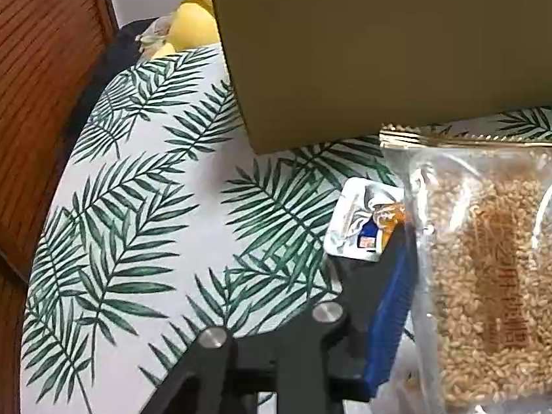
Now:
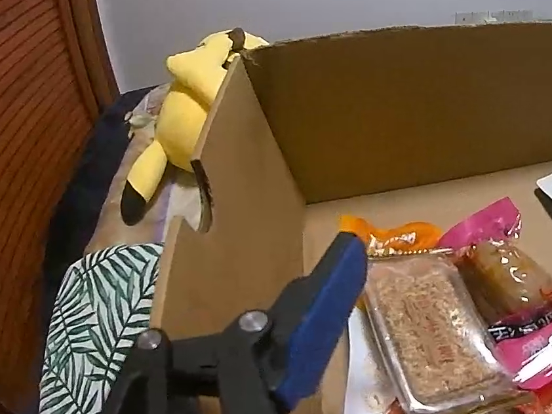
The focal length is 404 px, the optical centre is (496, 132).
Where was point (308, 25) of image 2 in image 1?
out of view
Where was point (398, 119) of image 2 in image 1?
out of view
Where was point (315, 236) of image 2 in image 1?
hidden
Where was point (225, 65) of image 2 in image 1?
out of view
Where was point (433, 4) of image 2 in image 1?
out of view
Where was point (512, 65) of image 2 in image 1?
out of view
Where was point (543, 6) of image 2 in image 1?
out of view
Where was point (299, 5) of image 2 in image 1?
out of view
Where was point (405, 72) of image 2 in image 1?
out of view
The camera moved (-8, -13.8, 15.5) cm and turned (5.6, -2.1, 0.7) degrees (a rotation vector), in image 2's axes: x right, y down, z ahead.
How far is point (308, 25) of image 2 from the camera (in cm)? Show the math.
In image 1: out of view, so can't triangulate
Estimated depth ~ 167.9 cm
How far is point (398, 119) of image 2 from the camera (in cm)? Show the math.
In image 1: out of view, so can't triangulate
Estimated depth ~ 26.5 cm
